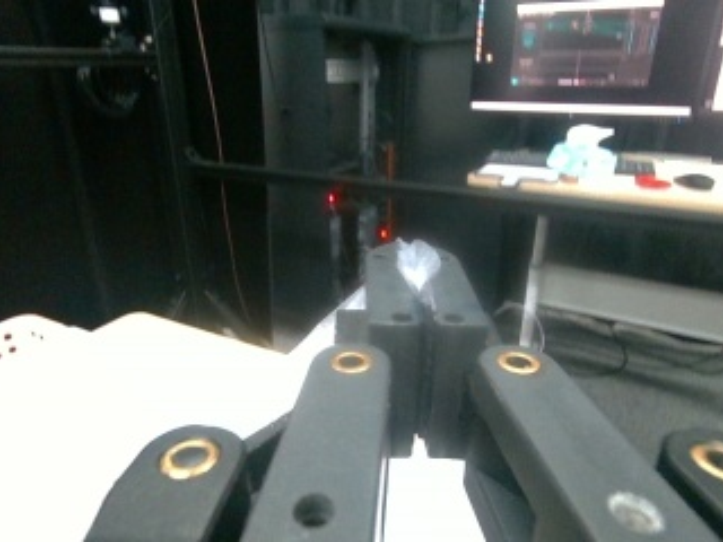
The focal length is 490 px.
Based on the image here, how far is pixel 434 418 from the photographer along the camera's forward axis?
0.081 metres

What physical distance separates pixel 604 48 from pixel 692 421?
45.30 inches

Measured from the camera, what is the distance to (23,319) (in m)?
0.516

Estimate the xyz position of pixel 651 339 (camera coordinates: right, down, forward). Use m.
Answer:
(1.140, 0.271, 1.904)

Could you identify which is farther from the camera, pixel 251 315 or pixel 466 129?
pixel 466 129

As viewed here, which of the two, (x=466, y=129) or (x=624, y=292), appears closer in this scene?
(x=624, y=292)

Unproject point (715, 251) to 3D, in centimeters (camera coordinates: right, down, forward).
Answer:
(108.1, -5.9, 147.7)

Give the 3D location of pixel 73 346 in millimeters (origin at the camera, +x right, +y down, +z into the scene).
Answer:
(-291, 77, 498)

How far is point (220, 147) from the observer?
1516 mm

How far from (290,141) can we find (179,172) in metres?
0.349

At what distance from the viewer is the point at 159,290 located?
1.622 meters

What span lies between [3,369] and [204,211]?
1.097 m

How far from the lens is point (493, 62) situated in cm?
159.1

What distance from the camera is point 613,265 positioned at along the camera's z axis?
5.420 feet

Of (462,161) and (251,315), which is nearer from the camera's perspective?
(251,315)

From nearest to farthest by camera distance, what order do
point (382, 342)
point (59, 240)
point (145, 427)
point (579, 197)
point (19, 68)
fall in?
point (382, 342), point (145, 427), point (579, 197), point (19, 68), point (59, 240)

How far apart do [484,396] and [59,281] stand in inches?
60.34

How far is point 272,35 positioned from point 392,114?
79.0 centimetres

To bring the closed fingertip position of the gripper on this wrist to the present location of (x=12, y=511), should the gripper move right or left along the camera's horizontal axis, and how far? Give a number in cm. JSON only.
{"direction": "left", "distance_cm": 28.9}

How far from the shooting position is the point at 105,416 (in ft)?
1.614

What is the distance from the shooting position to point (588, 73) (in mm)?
1453

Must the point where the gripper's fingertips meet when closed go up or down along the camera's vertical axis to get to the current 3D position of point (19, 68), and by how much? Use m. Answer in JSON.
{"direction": "up", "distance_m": 0.485}

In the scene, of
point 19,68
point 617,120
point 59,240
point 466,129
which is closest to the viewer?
point 19,68

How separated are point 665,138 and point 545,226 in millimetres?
428

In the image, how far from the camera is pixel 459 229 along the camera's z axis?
1.918m

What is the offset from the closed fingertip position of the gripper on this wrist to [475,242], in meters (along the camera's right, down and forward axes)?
(0.426, -0.114, 1.760)

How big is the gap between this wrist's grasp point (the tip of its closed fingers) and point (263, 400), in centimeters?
45.0
